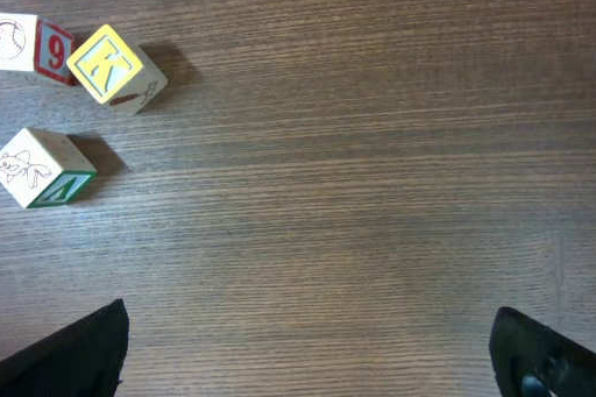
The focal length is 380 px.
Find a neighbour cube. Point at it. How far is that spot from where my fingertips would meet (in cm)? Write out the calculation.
Where the fingertips would meet: at (308, 325), depth ≈ 9.5 cm
Neighbour cube: at (25, 45), depth ≈ 19.0 cm
Forward = object depth − fingertip depth = 19.0 − 9.5 = 9.5 cm
Right of the fingertips ≈ -14.4 cm
Down from the fingertips ≈ -10.6 cm
Straight-line distance = √(forward² + right² + down²) = √(9.5² + (-14.4)² + (-10.6)²) = 20.2 cm
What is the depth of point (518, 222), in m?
0.21
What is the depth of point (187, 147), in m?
0.22
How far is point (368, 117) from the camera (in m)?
0.21
